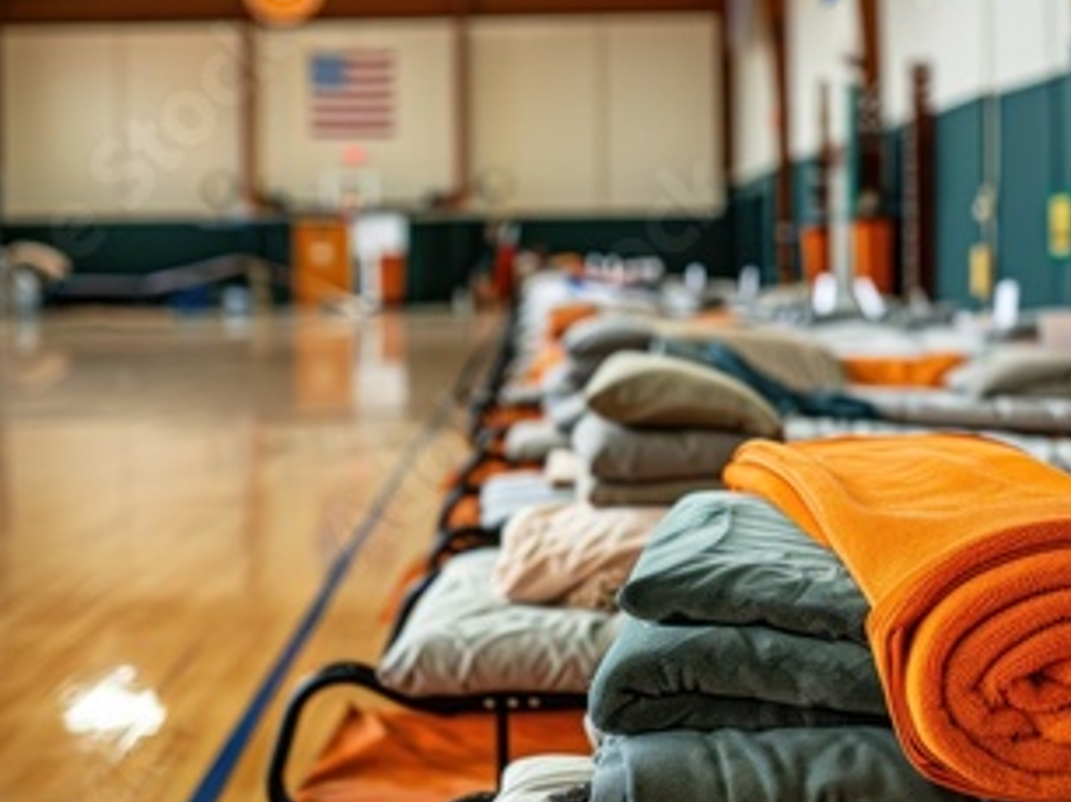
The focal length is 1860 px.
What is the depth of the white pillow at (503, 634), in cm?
274.0
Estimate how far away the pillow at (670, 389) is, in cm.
347.1
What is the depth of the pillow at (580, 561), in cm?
298.4
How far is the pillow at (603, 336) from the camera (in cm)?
541.0
